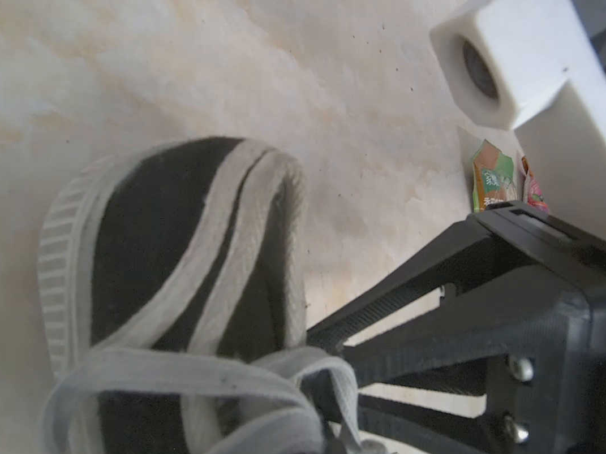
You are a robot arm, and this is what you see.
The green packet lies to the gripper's right.
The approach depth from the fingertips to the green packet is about 30.6cm.
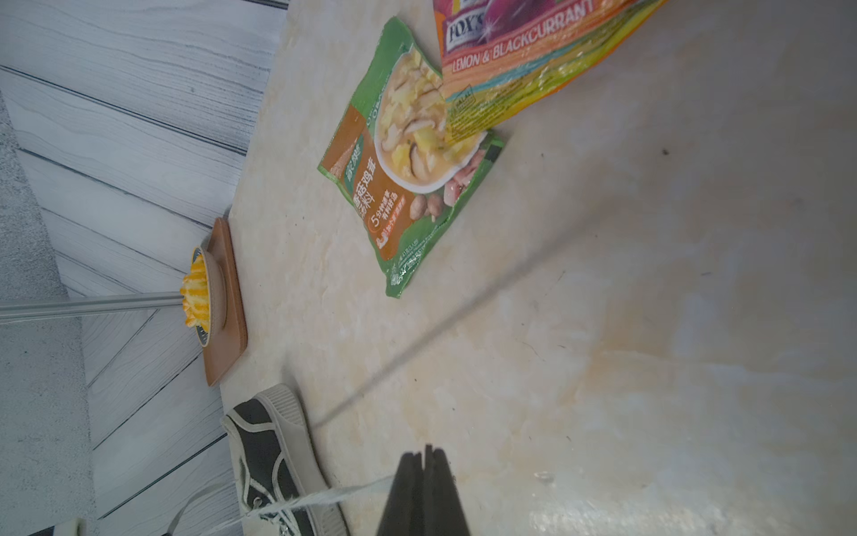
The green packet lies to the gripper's left.
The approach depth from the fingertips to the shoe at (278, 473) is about 14.3cm.
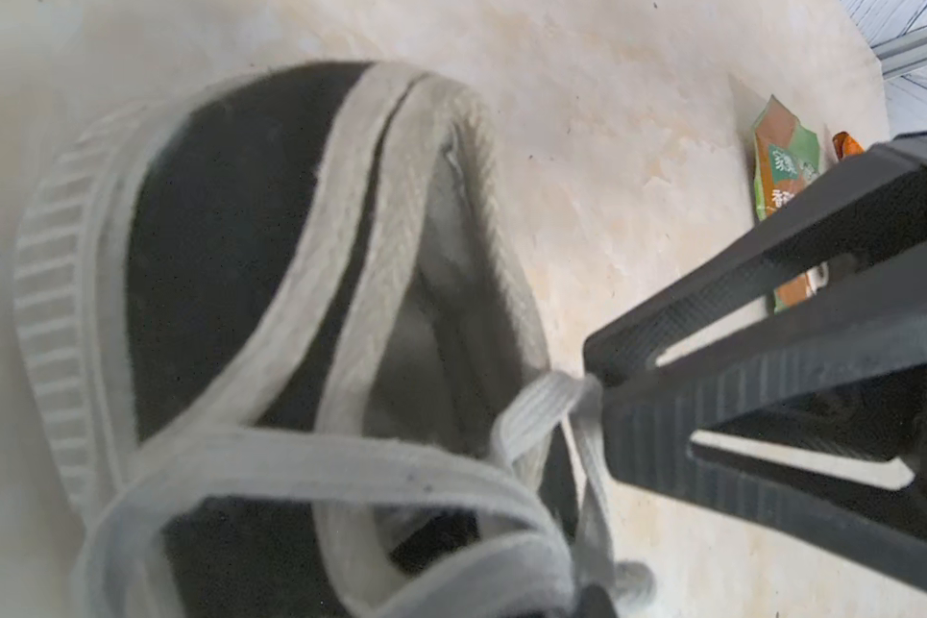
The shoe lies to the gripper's left.
